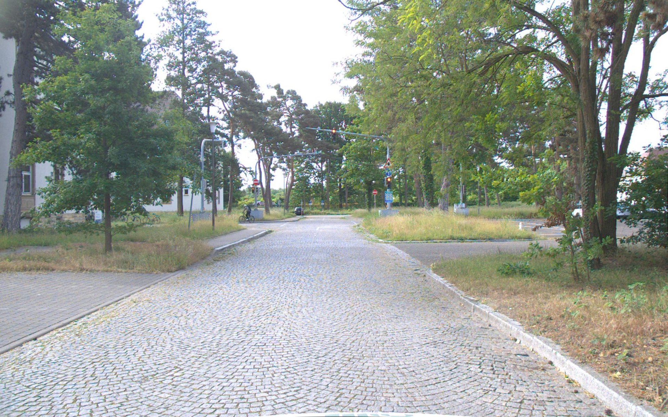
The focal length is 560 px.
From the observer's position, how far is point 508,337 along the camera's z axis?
22.0 ft

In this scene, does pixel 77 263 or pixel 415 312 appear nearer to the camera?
pixel 415 312

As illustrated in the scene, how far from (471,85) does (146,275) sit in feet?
30.2

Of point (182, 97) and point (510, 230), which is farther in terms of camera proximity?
point (182, 97)

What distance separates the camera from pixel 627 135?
40.7ft

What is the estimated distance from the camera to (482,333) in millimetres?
6830

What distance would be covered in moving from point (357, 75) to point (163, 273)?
21.9 feet

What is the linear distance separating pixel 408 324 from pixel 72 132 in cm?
1324

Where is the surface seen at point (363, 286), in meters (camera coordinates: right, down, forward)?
(0.45, 1.49, 10.78)

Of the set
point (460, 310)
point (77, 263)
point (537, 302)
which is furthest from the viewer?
point (77, 263)

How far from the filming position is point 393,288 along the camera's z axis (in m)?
10.6

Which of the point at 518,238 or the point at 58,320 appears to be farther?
the point at 518,238

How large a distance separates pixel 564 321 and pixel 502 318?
1.02 metres

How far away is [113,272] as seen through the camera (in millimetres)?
14015

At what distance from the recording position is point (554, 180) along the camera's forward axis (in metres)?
8.42

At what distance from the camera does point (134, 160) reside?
53.4 feet

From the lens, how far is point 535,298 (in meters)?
8.15

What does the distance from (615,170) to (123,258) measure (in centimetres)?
1206

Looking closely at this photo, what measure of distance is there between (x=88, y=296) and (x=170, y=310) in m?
2.75

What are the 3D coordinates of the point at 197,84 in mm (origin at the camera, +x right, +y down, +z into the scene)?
(-14984, -12055, 59104)

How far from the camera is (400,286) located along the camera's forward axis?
1088cm

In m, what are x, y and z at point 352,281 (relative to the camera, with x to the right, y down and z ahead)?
(0.26, 1.49, 11.35)

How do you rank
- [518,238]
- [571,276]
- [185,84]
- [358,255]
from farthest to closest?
[185,84]
[518,238]
[358,255]
[571,276]
